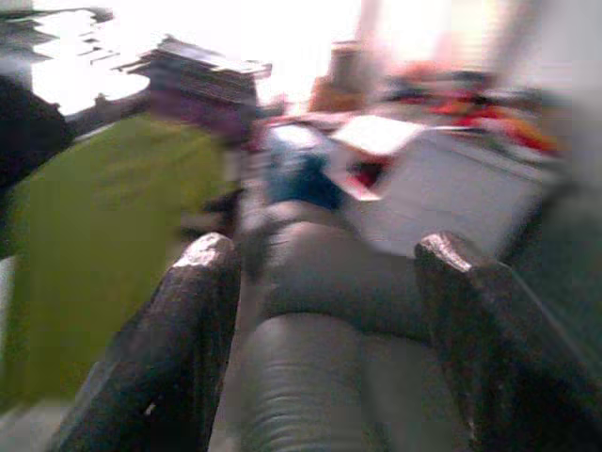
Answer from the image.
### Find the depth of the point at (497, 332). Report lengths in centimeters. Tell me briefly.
6.3 centimeters from the camera.

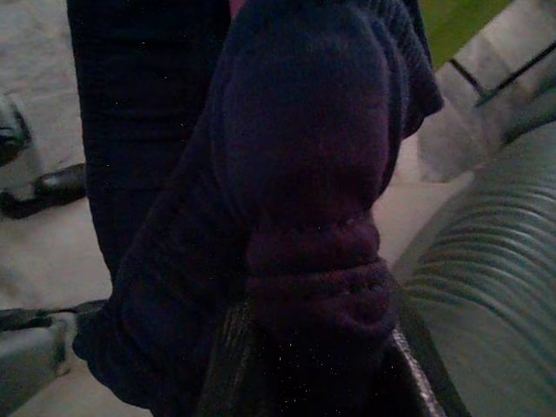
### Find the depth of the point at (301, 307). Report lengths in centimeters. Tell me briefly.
5.8 centimeters from the camera.

